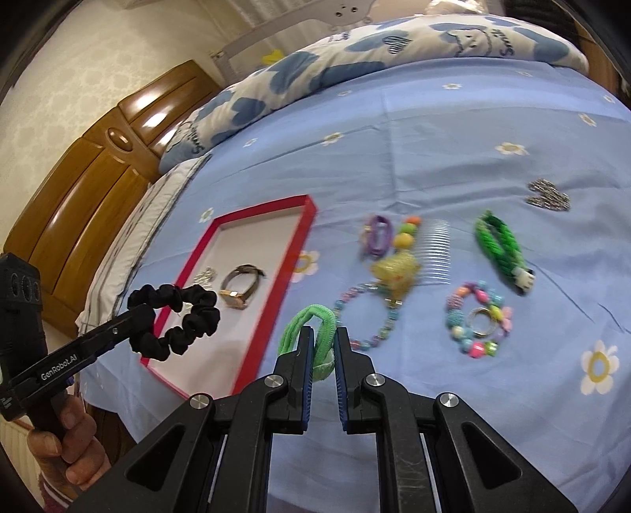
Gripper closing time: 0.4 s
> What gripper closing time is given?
The gripper closing time given is 0.4 s.
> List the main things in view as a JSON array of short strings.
["blue flowered bedsheet", "wooden headboard", "patterned bedding", "red-rimmed box", "wristwatch", "black scrunchie", "light green hair tie", "beaded bracelets", "purple coiled band", "clear comb", "green hair tie", "silver chain", "black grippers", "hand"]
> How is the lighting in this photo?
The scene is evenly lit and bright enough to see the items on the bed clearly.
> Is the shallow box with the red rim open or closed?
Open
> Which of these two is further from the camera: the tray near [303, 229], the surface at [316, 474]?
The tray near [303, 229].
